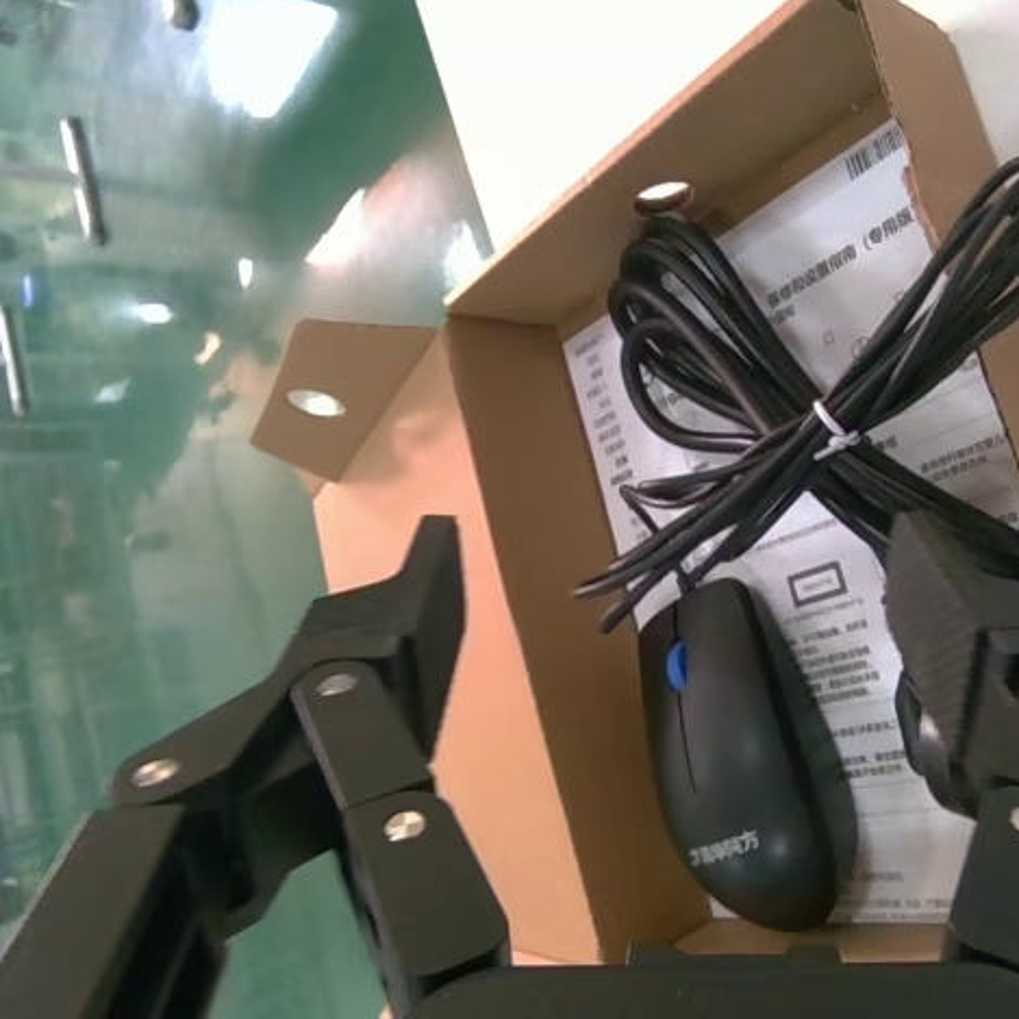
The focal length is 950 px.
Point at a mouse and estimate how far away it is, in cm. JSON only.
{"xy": [752, 785], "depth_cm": 27.7}
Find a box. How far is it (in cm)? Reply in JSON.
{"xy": [450, 442], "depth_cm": 35.2}
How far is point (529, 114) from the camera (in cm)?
38.4
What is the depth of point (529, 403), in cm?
35.8
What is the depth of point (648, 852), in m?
0.328
